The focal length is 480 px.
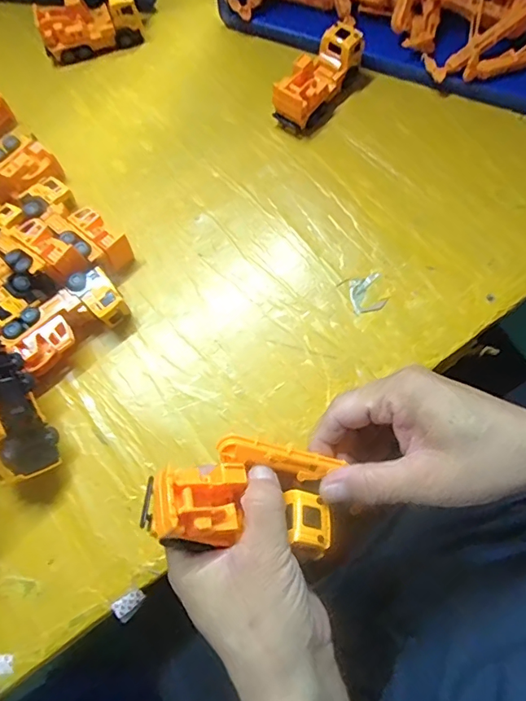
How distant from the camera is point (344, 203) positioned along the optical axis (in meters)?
0.448

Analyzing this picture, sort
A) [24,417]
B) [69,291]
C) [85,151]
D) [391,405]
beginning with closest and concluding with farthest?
[391,405], [24,417], [69,291], [85,151]

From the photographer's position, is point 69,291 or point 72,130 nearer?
point 69,291

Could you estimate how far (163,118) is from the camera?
49.3 cm

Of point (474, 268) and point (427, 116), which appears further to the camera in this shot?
point (427, 116)

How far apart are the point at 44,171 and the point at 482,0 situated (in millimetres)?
441

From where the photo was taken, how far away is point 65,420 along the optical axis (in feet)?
1.259

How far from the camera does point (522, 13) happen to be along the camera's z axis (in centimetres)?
44.9

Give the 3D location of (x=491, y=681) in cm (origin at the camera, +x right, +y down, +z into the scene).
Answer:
(13.0, 18.9, 26.9)

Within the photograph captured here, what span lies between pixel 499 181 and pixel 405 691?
42.3 cm

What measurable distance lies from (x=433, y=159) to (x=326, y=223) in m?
0.124

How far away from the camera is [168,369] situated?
1.300ft

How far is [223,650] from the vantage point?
24.4cm

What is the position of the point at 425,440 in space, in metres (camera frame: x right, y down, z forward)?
(0.090, 0.050, 0.266)

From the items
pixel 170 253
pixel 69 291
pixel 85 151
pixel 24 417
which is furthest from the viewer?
pixel 85 151

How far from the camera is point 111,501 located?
0.360 meters

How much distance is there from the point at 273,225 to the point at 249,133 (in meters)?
0.113

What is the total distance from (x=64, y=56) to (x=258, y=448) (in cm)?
49.0

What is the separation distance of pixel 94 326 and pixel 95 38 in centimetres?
32.4

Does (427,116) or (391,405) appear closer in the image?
(391,405)

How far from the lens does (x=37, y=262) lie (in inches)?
14.59

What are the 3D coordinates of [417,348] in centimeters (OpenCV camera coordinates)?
(12.8, -0.2, 40.0)

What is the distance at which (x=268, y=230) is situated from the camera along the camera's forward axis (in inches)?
17.32
